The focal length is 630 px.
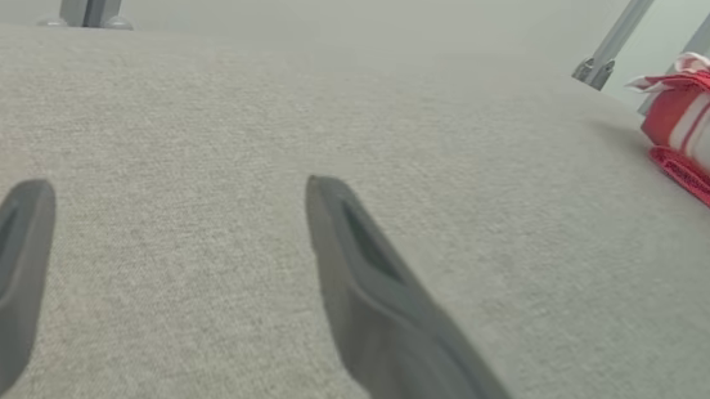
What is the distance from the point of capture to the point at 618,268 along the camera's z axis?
1.026 ft

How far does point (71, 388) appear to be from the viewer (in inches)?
5.62

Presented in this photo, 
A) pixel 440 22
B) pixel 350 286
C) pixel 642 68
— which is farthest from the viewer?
pixel 642 68

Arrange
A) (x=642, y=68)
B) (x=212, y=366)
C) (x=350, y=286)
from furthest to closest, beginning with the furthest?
(x=642, y=68), (x=212, y=366), (x=350, y=286)

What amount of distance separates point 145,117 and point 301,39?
0.59 meters

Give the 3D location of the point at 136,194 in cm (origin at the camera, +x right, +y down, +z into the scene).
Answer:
(-7.3, -0.1, 20.7)

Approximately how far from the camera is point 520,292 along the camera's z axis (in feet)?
0.86

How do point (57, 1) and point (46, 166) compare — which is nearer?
point (46, 166)

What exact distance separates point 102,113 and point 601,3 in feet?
3.63

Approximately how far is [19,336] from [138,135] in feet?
0.56

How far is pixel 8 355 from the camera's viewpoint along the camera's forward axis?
2.92 inches

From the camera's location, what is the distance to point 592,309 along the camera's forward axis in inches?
10.86

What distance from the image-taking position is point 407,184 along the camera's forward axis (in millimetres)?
294

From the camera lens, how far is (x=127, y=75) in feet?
0.93

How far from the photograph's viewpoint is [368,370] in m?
0.08

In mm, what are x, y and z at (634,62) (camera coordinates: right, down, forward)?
(503, -258, 1304)

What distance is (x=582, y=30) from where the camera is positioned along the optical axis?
1.20 metres

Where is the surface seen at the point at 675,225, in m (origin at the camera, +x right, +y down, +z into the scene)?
(0.164, 0.012, 0.382)

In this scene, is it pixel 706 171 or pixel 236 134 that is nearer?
pixel 236 134

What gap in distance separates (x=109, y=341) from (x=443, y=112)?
0.911ft

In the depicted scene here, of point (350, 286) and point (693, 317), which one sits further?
point (693, 317)

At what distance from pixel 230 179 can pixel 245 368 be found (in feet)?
0.28

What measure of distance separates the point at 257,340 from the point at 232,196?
0.215 ft
